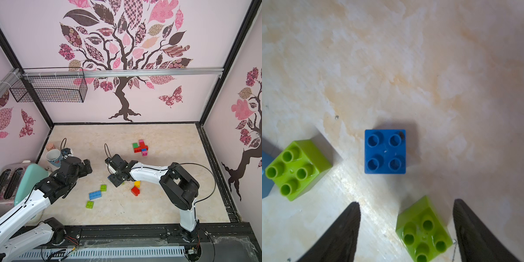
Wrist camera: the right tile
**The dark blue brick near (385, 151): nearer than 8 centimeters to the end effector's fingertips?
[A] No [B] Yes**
B

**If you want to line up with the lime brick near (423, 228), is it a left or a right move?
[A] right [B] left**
A

